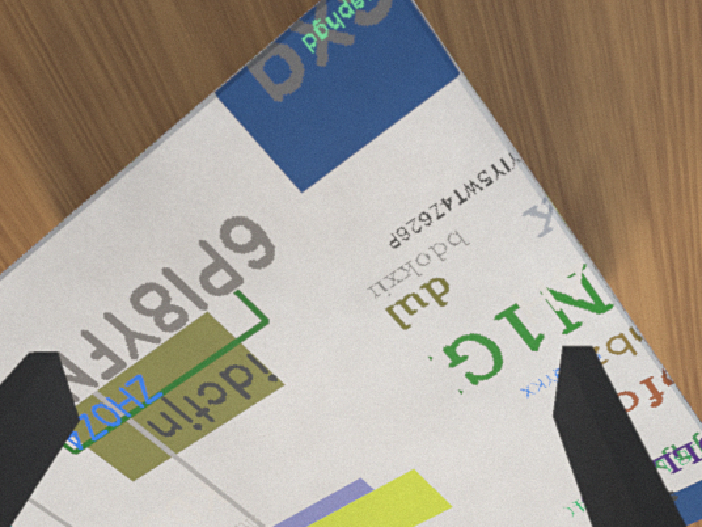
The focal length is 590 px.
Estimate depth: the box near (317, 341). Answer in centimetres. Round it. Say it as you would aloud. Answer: Twelve centimetres.
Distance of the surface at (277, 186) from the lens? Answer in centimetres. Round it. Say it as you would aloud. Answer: Ten centimetres.
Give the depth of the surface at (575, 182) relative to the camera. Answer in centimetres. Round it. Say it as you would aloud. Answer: Twenty centimetres.
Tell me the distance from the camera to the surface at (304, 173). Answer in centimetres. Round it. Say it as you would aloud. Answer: Ten centimetres.
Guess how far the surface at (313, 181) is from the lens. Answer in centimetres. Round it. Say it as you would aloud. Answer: Ten centimetres.
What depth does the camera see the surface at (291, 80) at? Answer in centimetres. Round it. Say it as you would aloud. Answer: Nine centimetres.
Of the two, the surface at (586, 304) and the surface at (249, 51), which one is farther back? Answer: The surface at (249, 51).
